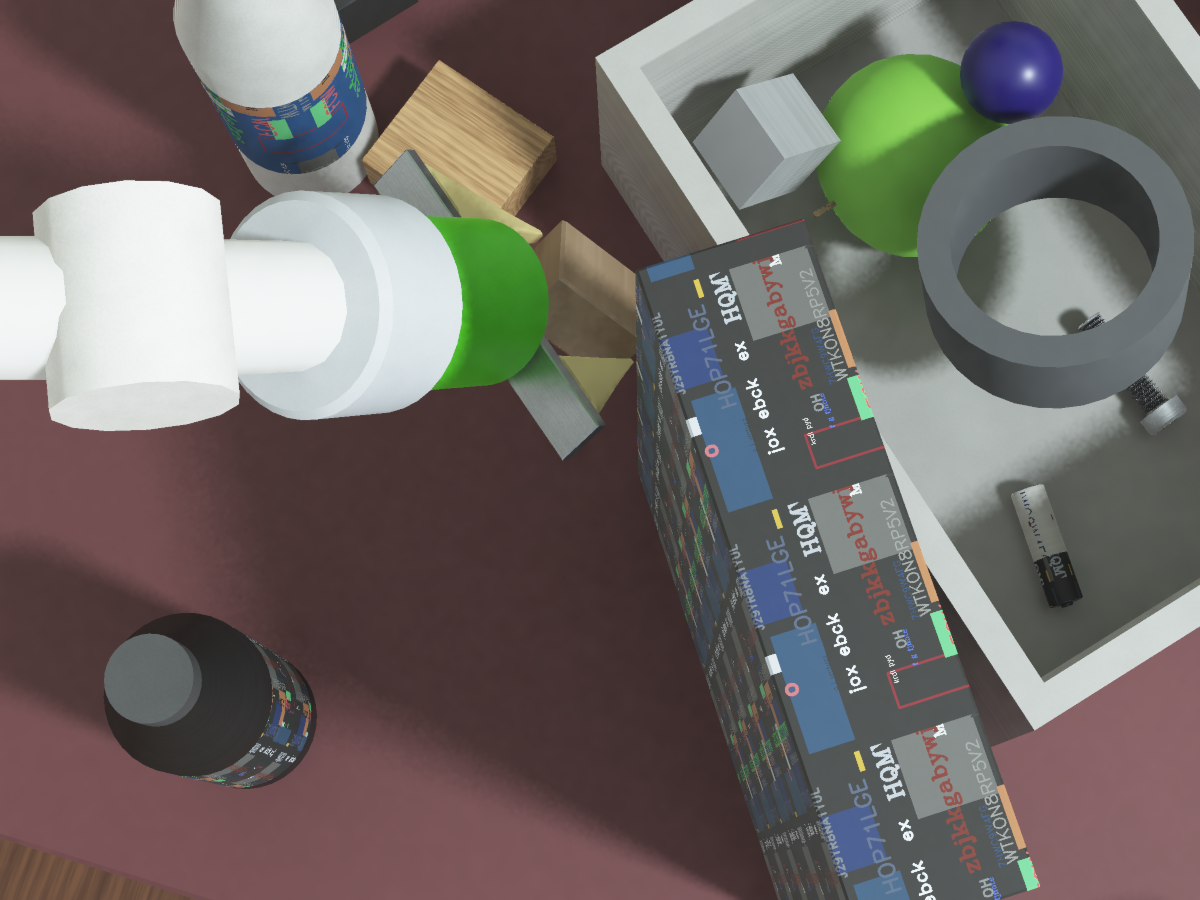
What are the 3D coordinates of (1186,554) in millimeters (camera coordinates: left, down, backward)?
(-246, 44, -856)

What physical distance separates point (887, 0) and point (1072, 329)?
162 millimetres

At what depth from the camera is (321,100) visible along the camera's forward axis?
2.629 ft

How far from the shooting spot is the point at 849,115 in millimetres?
824

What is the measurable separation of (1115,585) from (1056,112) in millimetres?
210

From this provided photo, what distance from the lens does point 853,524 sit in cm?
56.6

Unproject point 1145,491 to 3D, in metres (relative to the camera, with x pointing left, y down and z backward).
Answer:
(-0.230, 0.017, -0.862)

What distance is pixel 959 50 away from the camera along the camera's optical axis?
904mm

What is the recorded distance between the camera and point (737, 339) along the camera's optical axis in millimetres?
577

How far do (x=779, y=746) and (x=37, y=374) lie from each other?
0.781ft

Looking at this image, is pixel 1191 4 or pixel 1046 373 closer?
pixel 1046 373

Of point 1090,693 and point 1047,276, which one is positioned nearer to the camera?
point 1090,693

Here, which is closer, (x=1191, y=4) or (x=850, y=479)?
(x=850, y=479)

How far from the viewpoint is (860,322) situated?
87.9 cm

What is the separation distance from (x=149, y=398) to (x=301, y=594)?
0.305m

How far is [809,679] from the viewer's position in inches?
21.94

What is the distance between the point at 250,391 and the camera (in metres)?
0.654
